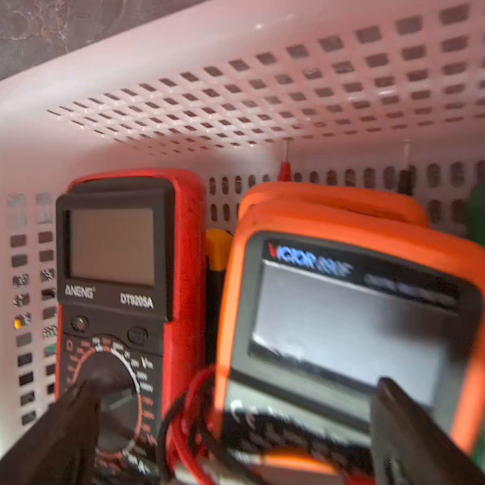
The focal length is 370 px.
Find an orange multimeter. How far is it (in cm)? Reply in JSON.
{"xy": [360, 299], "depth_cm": 11.0}
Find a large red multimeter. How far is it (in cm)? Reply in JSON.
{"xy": [131, 218], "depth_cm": 18.0}
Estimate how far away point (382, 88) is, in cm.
13.6
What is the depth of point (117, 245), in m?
0.184
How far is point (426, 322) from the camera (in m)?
0.103
